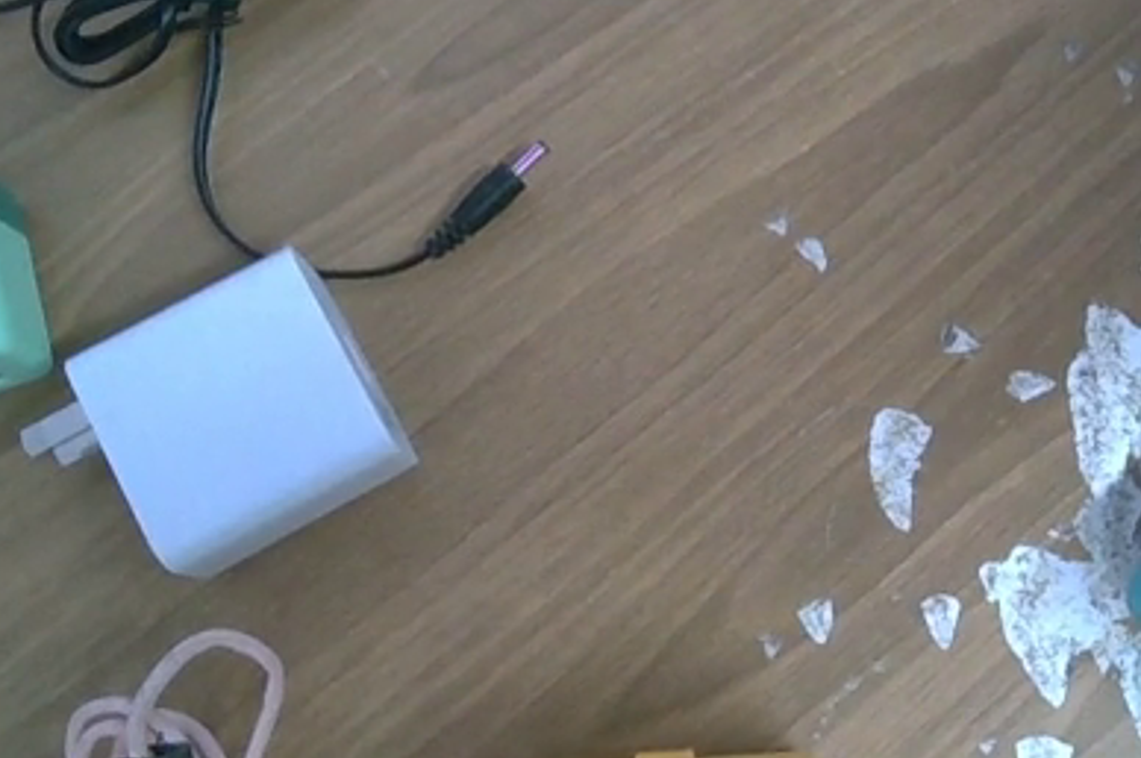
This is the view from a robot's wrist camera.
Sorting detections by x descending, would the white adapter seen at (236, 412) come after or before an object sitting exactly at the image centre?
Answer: After
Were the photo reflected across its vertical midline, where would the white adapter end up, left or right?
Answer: Right
